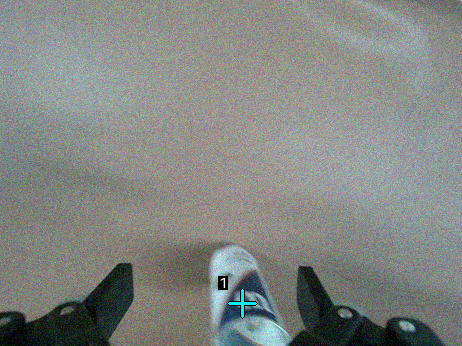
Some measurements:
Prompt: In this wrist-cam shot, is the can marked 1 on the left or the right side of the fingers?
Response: Right for the can marked 1.

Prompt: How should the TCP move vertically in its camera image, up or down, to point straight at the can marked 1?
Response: Should be down.

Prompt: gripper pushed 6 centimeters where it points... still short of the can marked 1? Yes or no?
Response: yes

